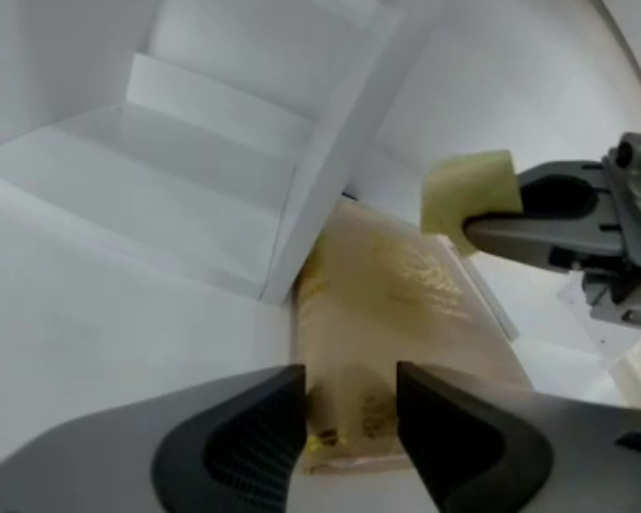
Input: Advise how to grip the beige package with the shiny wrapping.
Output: Grip it gently by its sides, without crushing or tearing the wrapping.
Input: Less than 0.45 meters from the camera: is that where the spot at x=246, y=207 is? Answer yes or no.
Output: yes
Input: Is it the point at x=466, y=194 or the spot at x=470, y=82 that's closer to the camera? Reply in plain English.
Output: The point at x=466, y=194 is closer to the camera.
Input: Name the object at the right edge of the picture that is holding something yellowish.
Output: A robot gripper
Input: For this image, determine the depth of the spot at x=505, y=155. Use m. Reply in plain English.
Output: The depth is 0.127 meters.
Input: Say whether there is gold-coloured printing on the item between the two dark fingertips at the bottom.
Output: Yes, there is
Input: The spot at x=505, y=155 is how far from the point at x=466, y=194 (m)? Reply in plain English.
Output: Best guess: 0.036 meters.
